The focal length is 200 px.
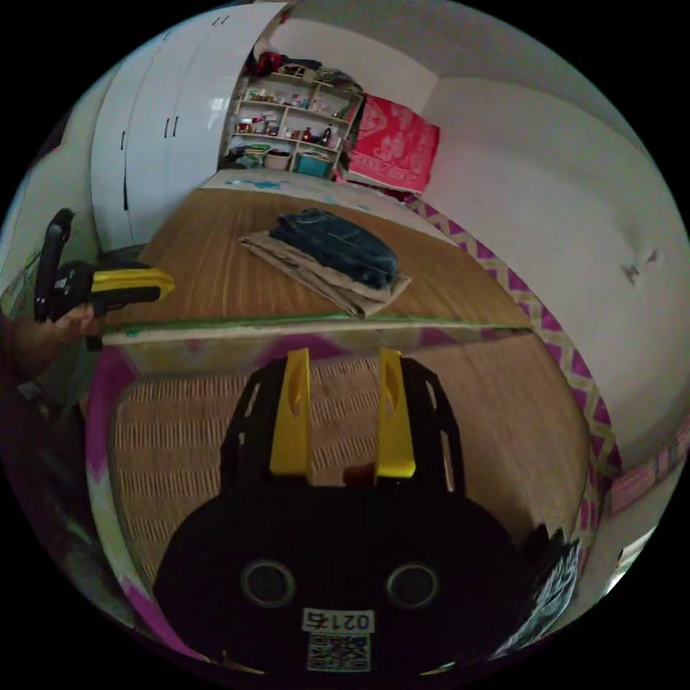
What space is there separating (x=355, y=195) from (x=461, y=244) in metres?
1.22

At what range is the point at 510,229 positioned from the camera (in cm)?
132.4

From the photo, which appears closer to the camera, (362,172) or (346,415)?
(346,415)

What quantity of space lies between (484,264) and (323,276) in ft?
6.26

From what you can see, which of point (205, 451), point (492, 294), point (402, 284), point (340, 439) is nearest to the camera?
point (205, 451)

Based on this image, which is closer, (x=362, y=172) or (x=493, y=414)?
(x=493, y=414)

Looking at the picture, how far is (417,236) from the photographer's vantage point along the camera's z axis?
1.34m

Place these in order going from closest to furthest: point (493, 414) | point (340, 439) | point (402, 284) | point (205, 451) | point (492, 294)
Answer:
point (205, 451), point (340, 439), point (493, 414), point (402, 284), point (492, 294)

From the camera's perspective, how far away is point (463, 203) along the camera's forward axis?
166.8 cm

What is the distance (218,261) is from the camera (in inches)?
18.68

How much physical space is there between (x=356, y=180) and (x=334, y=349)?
2501 millimetres

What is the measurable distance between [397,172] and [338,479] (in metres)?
2.89

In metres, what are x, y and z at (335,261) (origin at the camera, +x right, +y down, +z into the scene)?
(-0.037, -0.260, 0.561)

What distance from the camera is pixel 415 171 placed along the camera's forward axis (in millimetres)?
1852

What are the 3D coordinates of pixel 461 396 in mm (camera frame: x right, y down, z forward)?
(313, 126, 507)

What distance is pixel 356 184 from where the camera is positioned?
1.99 meters

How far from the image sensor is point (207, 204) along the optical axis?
0.69 meters

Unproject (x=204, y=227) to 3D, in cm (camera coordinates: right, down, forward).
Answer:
(-52.8, -45.2, 55.8)

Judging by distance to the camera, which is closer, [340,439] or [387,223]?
[340,439]

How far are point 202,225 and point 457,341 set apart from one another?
1045mm

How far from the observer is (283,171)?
1.76 metres

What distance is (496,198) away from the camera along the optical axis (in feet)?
4.38

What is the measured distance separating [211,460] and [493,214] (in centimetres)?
251.2
